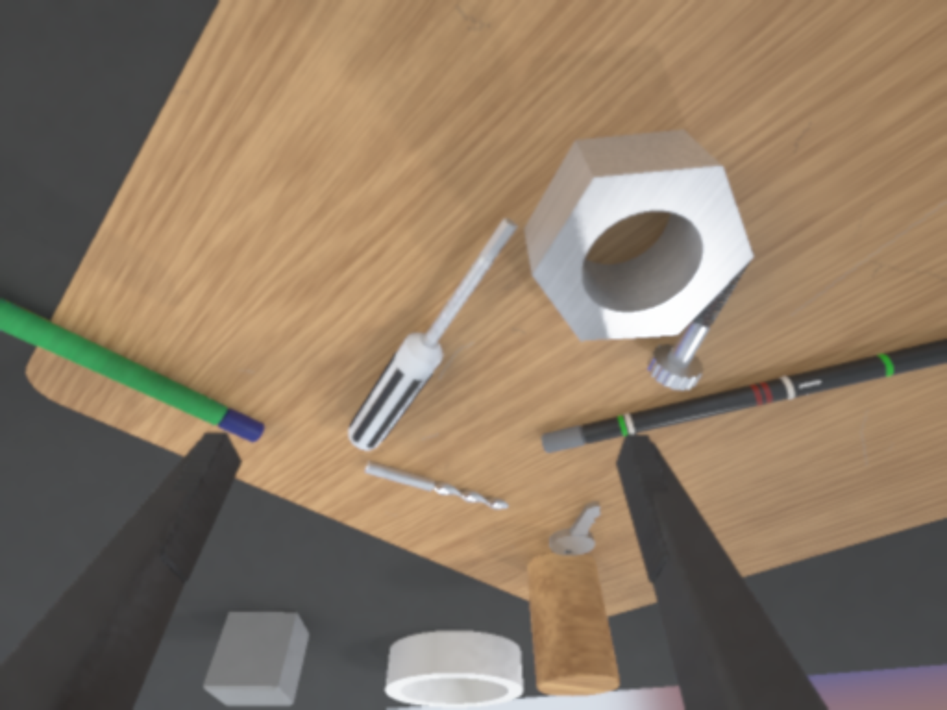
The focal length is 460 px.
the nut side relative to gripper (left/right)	right
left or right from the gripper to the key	right
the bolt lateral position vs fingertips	67mm right
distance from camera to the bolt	127mm
